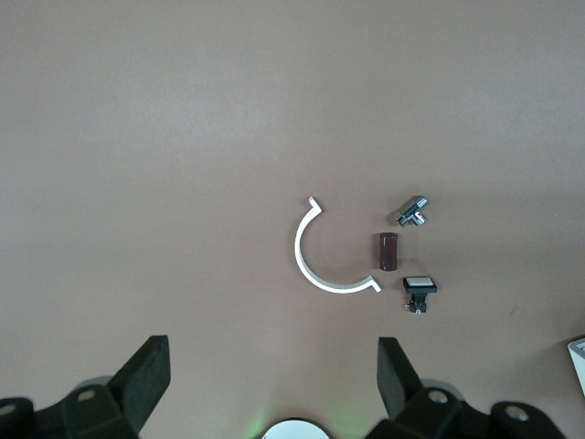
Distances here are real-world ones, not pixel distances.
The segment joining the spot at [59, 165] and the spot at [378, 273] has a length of 23 inches.
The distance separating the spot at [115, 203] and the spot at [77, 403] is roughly 23 inches.
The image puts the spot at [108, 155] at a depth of 24 inches.
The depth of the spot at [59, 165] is 24 inches.
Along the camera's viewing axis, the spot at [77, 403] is 4 inches out.
